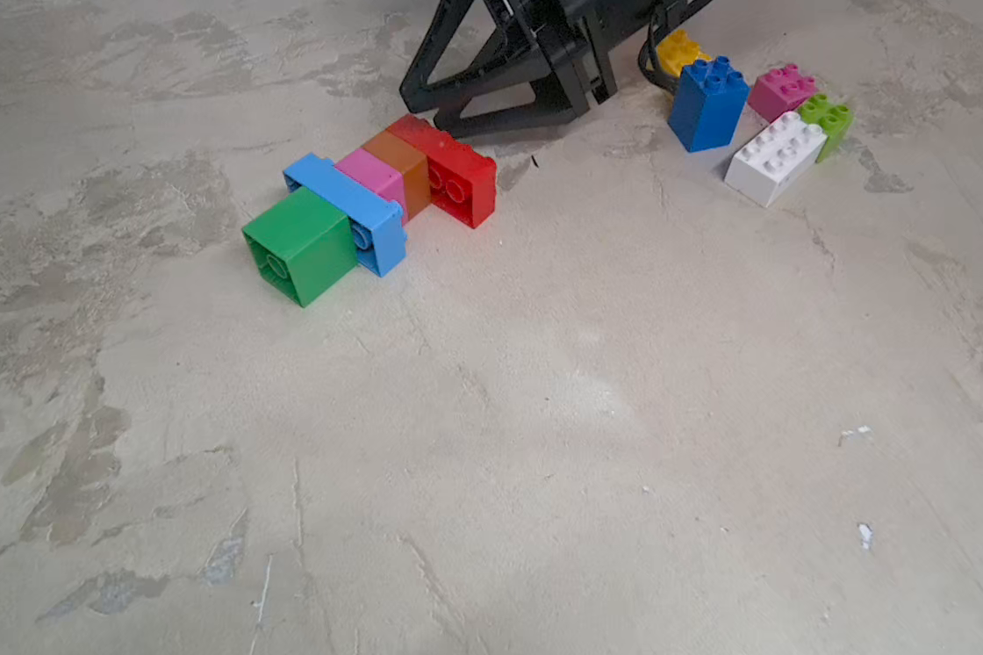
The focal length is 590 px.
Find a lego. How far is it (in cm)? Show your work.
Location: (711, 95)
Endpoints: (675, 93), (740, 115)
Span in pixels = sqrt((740 - 675)^2 + (115 - 93)^2) = 69 px
Real span ≈ 4.2 cm
Depth = focal length * real span / span in pixels = 590 * 4.2 / 69 = 35.9 cm
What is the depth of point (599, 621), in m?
0.224
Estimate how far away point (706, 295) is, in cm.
31.6
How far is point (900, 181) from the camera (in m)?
0.384
